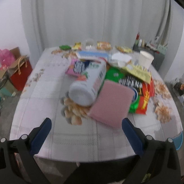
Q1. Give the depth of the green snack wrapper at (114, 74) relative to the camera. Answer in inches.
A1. About 11 inches.

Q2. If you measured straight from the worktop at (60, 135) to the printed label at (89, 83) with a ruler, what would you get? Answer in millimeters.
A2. About 130 millimeters.

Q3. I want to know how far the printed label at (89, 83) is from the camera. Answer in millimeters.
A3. About 186 millimeters.

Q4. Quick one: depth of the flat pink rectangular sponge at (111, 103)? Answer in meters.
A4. About 0.19 meters.

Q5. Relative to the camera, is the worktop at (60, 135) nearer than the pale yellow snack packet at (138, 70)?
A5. Yes.

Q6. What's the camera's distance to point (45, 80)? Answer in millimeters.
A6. About 279 millimeters.

